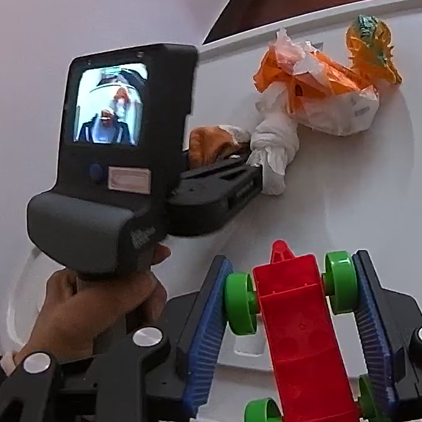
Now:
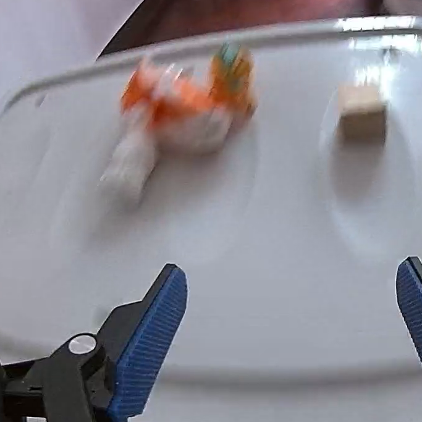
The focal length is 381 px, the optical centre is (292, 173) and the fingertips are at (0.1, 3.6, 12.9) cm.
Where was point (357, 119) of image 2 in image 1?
out of view
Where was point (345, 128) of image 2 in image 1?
out of view
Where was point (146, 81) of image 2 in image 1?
[283, 58]
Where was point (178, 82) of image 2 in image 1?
[318, 57]
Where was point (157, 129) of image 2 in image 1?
[297, 110]
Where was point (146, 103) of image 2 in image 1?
[284, 82]
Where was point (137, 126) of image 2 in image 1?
[276, 109]
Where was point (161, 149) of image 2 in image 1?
[301, 133]
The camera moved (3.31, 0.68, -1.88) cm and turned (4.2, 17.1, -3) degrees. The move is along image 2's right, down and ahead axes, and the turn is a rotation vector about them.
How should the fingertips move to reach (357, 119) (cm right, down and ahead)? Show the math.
Same point in image 1: out of view, so can't triangulate
Depth ~ 28.3 cm
Right of the camera ~ 5.0 cm
Down from the camera ~ -4.1 cm
From the fingertips = (right, down, depth) - fingertips = (5.0, -4.1, 28.3) - (0.1, 3.6, 12.9) = (4.9, -7.7, 15.4) cm
Is that point where the fingertips would close? no
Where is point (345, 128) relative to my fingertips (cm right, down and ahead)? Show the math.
Same point in image 1: out of view, so can't triangulate
Depth ~ 29.0 cm
Right of the camera = (x - centre x) * depth / focal length = (345 - 292) * 29.0 / 381 = 4.0 cm
Down from the camera = (y - centre y) * depth / focal length = (128 - 173) * 29.0 / 381 = -3.4 cm
From the fingertips = (right, down, depth) - fingertips = (4.0, -3.4, 29.0) - (0.1, 3.6, 12.9) = (3.9, -7.0, 16.1) cm
Is that point where the fingertips would close? no
